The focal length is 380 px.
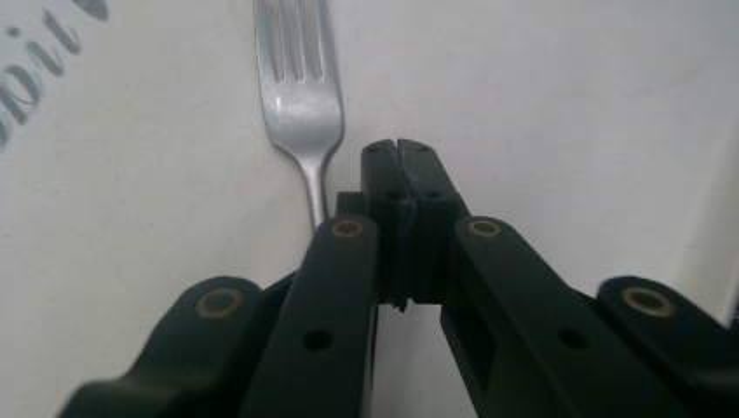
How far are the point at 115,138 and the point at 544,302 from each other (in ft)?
0.397

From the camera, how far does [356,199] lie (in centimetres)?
9.2

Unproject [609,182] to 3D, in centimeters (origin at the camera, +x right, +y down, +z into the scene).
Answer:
(9.0, -1.0, 13.9)

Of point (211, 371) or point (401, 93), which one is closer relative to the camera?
point (211, 371)

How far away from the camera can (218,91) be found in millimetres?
118

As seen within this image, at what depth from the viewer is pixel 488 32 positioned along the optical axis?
0.444ft

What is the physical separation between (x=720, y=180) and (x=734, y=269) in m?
0.035

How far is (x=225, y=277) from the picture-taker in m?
0.071

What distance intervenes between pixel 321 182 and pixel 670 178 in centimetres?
13.5

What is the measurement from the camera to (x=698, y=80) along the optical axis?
153mm

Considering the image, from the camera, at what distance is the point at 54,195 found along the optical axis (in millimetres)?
107

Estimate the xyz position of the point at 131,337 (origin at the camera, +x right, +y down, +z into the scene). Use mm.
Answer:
(-67, 37, 107)

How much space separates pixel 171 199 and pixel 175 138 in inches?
0.74

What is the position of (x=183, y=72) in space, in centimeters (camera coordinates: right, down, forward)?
(-5.7, -4.2, 11.7)

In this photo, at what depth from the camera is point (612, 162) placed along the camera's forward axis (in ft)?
0.461

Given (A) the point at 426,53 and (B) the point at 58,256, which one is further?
(A) the point at 426,53

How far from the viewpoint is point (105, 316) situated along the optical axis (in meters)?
0.106

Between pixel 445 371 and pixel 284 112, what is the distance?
98 millimetres

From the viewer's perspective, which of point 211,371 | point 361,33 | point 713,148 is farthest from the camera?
point 713,148

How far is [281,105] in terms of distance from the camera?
0.120 meters

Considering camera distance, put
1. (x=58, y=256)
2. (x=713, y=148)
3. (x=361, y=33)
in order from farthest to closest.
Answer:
(x=713, y=148) → (x=361, y=33) → (x=58, y=256)

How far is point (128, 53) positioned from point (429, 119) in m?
0.097
